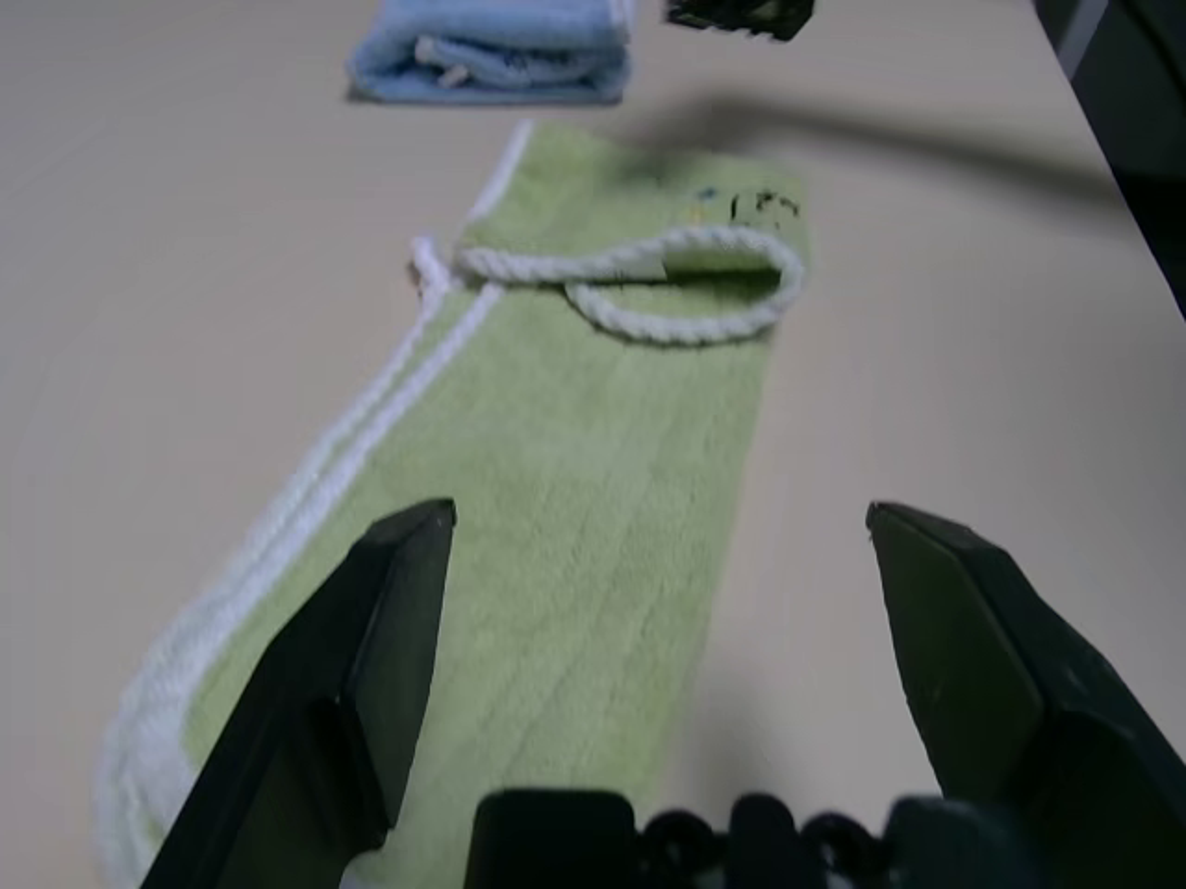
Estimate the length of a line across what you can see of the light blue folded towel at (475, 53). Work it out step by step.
Physical size ≈ 13.9 cm
Edge pixels: (354, 53), (629, 53)
Size in the image = 629 - 354 = 275 px
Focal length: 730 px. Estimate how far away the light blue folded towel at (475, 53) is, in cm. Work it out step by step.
Distance = focal length × physical size / size in the image = 730 × 13.9 / 275 = 36.9 cm
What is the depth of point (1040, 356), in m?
0.26
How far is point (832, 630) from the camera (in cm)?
17.7
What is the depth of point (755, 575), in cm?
18.6
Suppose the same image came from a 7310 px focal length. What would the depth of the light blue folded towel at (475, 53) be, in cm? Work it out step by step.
Distance = focal length × physical size / size in the image = 7310 × 13.9 / 275 = 369.5 cm
